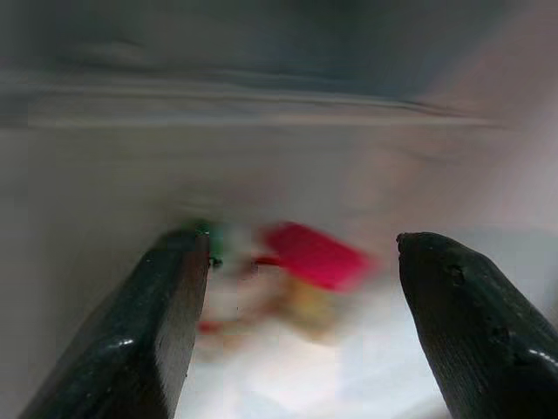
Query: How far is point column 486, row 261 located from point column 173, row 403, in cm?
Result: 7.0
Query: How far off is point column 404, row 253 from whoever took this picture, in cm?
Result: 9.3
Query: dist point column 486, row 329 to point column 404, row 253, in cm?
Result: 3.2
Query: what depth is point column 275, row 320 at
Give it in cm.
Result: 28.8
